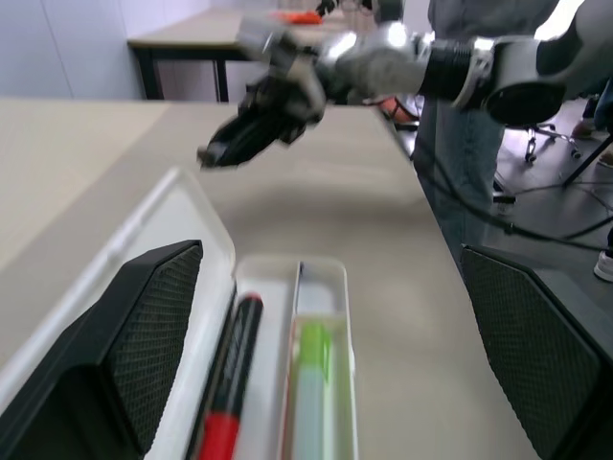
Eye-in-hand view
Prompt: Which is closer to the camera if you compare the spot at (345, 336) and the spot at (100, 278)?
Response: spot at (100, 278)

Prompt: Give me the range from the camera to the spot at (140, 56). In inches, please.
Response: 42.2

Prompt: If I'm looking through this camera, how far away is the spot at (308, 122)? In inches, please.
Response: 13.9

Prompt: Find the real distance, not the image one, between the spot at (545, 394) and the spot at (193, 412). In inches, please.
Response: 7.0

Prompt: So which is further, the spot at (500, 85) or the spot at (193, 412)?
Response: spot at (500, 85)

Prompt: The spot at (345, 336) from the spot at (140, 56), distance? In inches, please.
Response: 44.1

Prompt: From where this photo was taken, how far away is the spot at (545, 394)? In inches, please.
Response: 2.7

